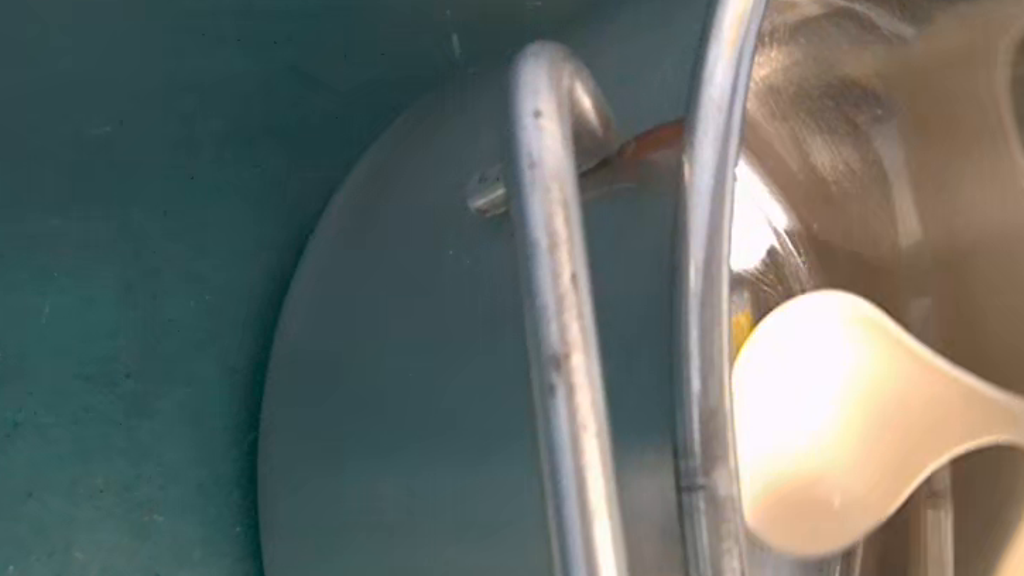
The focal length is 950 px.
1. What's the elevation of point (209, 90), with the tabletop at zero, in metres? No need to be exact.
0.00 m
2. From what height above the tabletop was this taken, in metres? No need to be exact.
0.25 m
